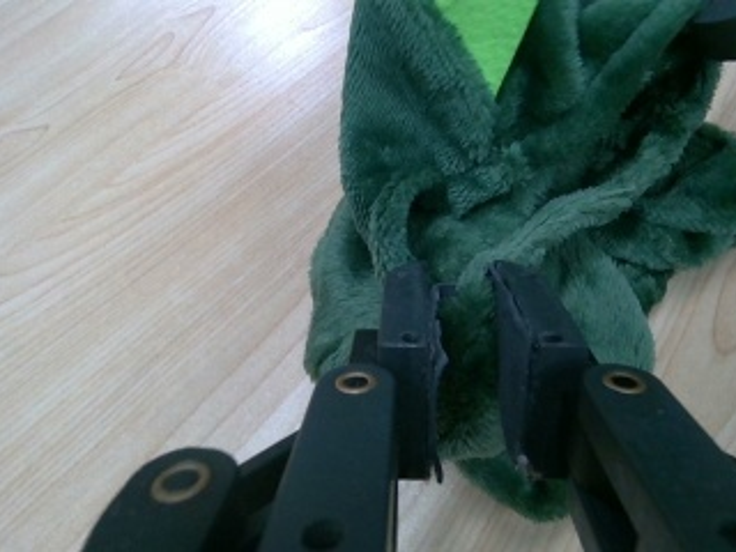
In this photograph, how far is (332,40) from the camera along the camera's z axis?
0.244m

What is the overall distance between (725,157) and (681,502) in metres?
0.140

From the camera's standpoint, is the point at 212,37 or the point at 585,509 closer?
the point at 585,509

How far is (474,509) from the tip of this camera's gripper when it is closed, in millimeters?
77

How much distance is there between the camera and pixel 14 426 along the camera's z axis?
0.591 ft

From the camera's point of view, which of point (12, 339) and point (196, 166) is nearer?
point (12, 339)

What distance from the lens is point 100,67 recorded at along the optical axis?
25.1 centimetres

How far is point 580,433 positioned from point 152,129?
0.222m

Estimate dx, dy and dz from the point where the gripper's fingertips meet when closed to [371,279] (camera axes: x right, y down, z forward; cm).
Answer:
(-1.8, -0.7, 0.5)

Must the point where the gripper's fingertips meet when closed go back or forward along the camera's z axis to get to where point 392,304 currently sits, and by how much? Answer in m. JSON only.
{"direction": "back", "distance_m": 0.027}

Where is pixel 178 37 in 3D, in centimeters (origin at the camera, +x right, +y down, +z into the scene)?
(-9.3, -11.8, 25.5)

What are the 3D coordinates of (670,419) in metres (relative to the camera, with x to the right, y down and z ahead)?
(0.038, 0.018, 0.059)

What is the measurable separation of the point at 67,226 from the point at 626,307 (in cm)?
21.1

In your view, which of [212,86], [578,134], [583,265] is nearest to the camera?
[578,134]

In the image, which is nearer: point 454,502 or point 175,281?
point 454,502

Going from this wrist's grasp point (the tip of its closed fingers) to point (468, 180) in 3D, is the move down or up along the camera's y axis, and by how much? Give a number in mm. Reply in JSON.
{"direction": "up", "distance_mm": 29}

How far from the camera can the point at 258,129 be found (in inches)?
8.83

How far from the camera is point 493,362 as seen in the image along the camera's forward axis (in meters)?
0.092

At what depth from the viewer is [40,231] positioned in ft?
0.701

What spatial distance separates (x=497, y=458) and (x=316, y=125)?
6.18 inches

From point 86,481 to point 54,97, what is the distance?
177 millimetres

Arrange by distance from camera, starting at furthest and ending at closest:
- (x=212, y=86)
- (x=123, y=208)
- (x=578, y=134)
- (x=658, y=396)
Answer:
1. (x=212, y=86)
2. (x=123, y=208)
3. (x=578, y=134)
4. (x=658, y=396)

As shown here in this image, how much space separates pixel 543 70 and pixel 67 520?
0.191 meters

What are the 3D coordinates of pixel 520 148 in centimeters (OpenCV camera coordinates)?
(3.5, -2.9, 11.0)

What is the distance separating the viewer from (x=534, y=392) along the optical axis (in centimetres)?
7.3

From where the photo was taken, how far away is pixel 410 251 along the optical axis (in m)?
0.107

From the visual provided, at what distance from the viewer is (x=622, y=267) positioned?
161 mm
